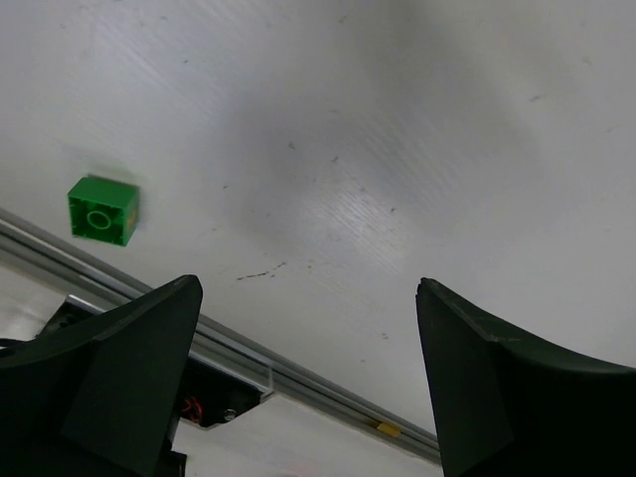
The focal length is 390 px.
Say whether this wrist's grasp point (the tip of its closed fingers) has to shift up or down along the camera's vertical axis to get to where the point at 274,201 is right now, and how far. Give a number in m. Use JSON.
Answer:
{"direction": "up", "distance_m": 0.042}

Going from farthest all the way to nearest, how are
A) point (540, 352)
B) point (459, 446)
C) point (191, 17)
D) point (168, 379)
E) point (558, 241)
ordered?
point (558, 241), point (191, 17), point (168, 379), point (459, 446), point (540, 352)

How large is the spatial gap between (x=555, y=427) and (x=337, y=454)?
18.75 inches

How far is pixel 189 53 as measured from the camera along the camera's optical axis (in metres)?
0.189

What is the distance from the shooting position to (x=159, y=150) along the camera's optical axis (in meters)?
0.222

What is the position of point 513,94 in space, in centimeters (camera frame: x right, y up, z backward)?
(10.2, 7.7, -20.2)

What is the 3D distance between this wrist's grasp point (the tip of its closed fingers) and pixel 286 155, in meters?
0.101

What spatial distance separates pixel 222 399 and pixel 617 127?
1.262 feet

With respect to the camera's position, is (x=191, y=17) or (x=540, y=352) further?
(x=191, y=17)

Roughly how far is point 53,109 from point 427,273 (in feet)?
0.831

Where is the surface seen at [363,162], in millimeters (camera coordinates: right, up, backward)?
(26, 46, -227)

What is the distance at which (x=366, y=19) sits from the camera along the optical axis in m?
0.180

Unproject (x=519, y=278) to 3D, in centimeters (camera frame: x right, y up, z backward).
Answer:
(15.0, -2.7, -28.9)

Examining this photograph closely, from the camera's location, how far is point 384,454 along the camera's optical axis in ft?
1.552

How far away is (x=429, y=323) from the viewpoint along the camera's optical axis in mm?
127

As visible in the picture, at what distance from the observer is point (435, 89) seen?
0.200 m

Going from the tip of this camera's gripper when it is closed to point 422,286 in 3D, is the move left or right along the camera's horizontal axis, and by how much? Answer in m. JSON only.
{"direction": "right", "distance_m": 0.043}

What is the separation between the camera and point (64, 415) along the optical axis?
74 mm

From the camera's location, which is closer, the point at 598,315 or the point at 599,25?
the point at 599,25

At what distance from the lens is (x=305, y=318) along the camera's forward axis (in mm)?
318

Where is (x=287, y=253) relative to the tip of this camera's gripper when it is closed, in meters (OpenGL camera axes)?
(-0.015, 0.008, -0.124)

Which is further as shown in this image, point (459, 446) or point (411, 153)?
point (411, 153)

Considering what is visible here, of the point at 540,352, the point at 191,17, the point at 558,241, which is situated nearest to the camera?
the point at 540,352

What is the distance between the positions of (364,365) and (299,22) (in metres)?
0.287

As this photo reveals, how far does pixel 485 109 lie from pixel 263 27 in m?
0.121

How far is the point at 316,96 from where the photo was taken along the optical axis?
20.3 centimetres

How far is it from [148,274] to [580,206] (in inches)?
11.77
